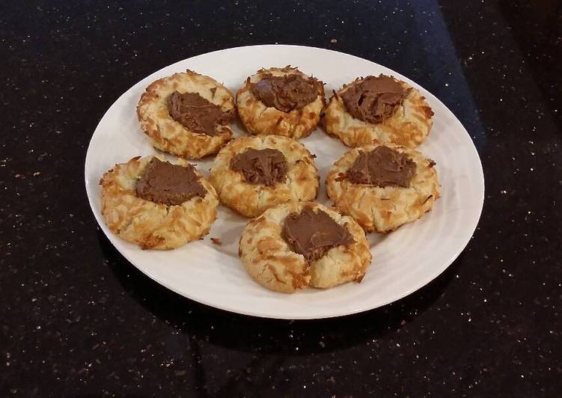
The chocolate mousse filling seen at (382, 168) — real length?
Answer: Best guess, 4.7cm.
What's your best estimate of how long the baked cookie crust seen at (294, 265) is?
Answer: Estimated 8.1cm.
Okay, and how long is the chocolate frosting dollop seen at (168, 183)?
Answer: My estimate is 4.5cm.
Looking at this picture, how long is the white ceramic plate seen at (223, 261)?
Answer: That's around 26.4cm.
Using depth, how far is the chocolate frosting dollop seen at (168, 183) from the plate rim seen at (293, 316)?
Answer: ~12.4cm
